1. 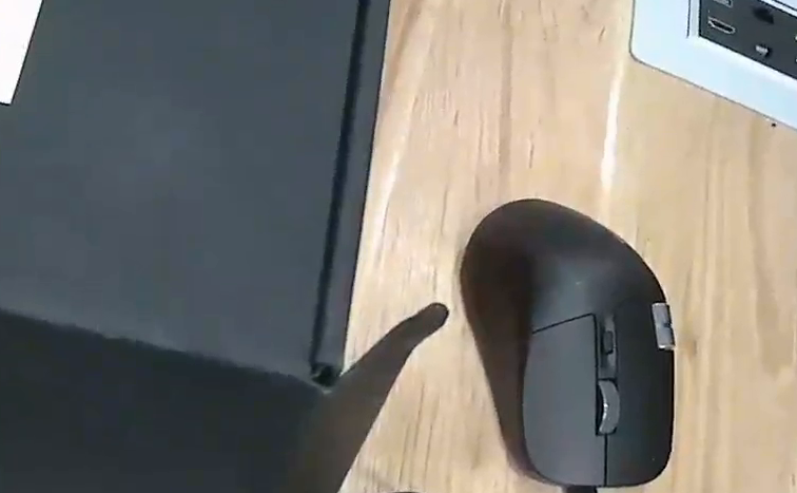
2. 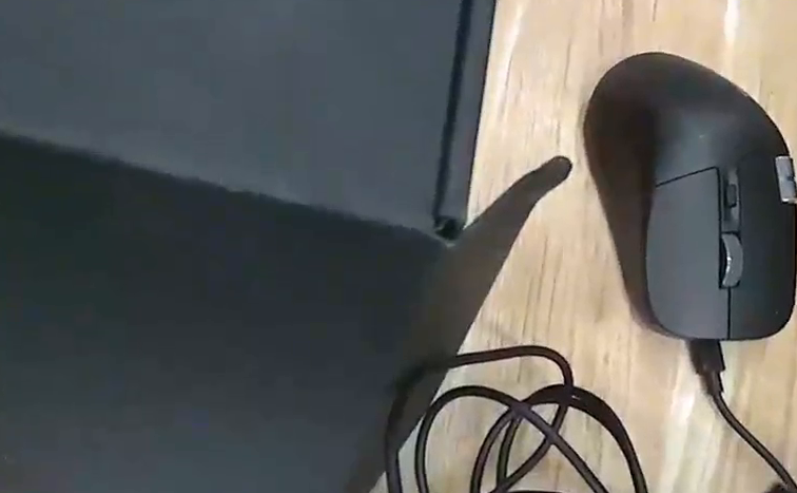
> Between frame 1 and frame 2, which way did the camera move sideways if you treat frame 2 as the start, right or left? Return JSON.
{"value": "right"}
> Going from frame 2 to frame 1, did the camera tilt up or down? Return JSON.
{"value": "up"}
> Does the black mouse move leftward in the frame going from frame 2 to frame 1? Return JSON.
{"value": "yes"}
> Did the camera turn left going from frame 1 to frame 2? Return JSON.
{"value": "yes"}
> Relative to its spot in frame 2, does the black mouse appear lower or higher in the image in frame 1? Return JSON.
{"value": "lower"}
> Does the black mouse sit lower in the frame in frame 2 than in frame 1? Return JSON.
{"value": "no"}
